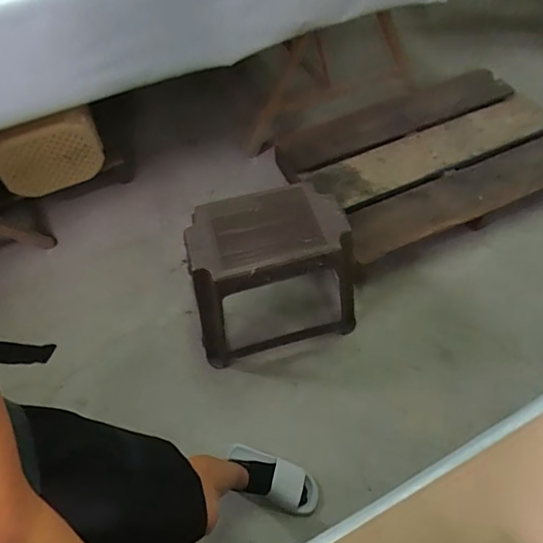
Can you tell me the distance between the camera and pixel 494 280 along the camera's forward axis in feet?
5.078

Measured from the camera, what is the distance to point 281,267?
1.077 meters

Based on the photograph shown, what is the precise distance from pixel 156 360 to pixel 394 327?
0.764 m

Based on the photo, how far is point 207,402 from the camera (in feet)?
4.524

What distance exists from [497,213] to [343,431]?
0.913m

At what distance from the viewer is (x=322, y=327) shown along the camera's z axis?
137.5 centimetres

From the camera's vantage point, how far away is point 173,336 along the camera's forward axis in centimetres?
150.0

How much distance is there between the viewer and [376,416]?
1.260m

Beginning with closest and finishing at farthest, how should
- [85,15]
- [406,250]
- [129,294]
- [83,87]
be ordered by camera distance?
[85,15], [83,87], [406,250], [129,294]

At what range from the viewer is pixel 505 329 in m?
1.448

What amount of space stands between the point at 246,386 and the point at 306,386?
7.14 inches

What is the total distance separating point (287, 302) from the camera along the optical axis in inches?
59.21

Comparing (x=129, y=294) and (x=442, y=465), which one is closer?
(x=442, y=465)

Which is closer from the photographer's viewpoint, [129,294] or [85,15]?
[85,15]

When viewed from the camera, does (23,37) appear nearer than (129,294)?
Yes

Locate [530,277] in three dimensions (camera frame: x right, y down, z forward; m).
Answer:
(0.897, 0.021, 1.594)

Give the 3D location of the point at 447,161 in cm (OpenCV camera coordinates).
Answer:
(68.8, -43.2, 180.1)

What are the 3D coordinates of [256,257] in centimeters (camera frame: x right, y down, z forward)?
(-3.4, -3.3, 108.0)

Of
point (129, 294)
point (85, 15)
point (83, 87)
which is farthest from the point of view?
point (129, 294)

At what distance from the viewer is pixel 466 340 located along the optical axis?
55.59 inches

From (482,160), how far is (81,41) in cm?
134.7

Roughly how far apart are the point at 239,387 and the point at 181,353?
0.231 metres

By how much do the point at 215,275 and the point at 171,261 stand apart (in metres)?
0.664
